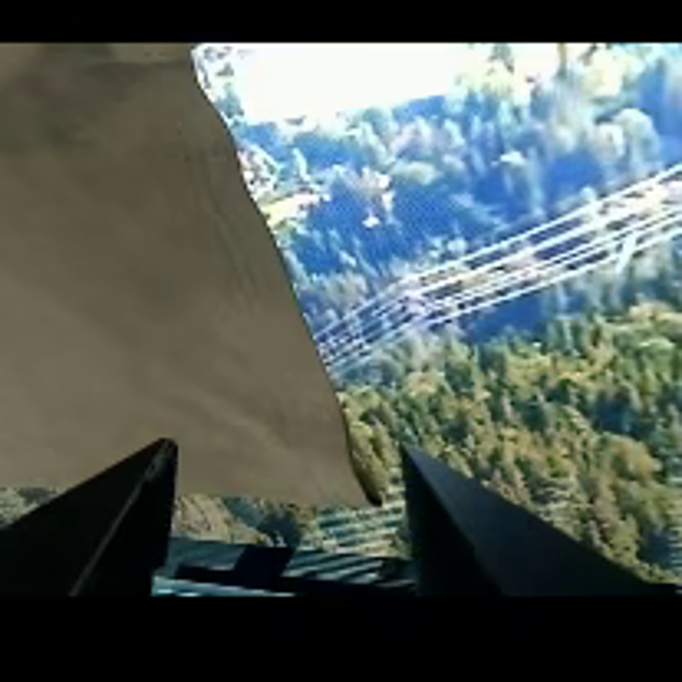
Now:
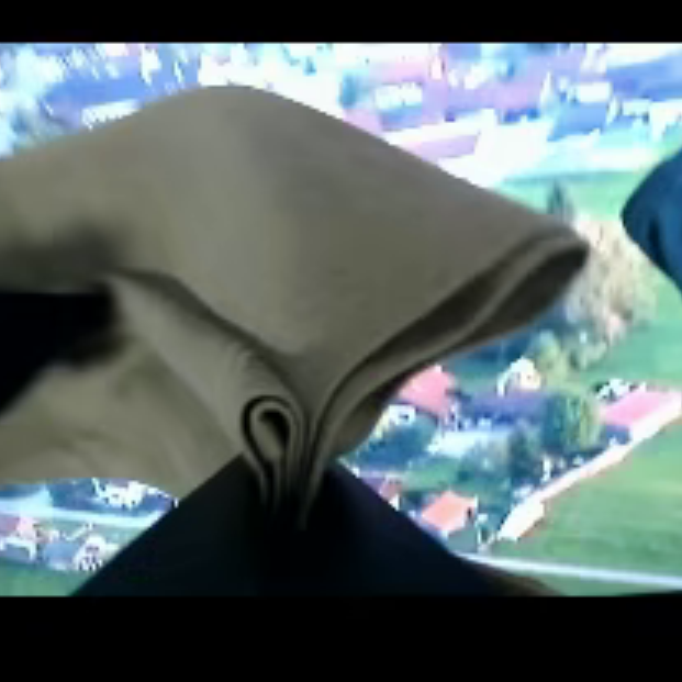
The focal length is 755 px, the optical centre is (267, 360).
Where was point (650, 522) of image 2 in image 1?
out of view
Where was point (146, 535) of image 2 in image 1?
on the gripper
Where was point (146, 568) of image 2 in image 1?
on the gripper
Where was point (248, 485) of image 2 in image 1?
on the gripper
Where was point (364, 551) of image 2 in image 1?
on the gripper
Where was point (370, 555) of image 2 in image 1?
on the gripper
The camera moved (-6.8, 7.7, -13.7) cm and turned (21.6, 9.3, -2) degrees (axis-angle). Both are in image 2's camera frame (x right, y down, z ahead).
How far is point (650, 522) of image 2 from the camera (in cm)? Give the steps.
In image 1: out of view, so can't triangulate
Depth by eye ≈ 39.1 cm
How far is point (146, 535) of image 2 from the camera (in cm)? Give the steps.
In image 1: it moves with the camera, so can't triangulate
Depth by eye ≈ 11.3 cm
